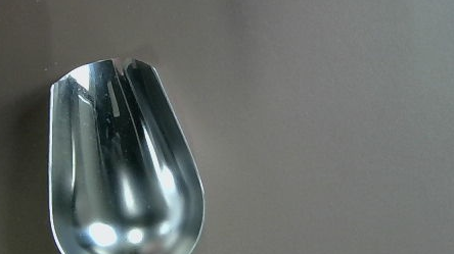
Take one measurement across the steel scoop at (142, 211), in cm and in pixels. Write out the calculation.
Real size ≈ 9.8 cm
Opposite edges: (50, 211), (202, 211)
Size in pixels = 202 − 50 = 152 px
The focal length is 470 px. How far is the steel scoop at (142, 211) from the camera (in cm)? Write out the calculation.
Depth = focal length × real size ÷ size in pixels = 470 × 9.8 ÷ 152 = 30.3 cm
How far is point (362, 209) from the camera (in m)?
0.35
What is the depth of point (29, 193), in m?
0.34
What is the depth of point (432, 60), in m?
0.34
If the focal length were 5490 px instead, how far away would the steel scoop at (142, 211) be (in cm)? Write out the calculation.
Depth = focal length × real size ÷ size in pixels = 5490 × 9.8 ÷ 152 = 354.0 cm
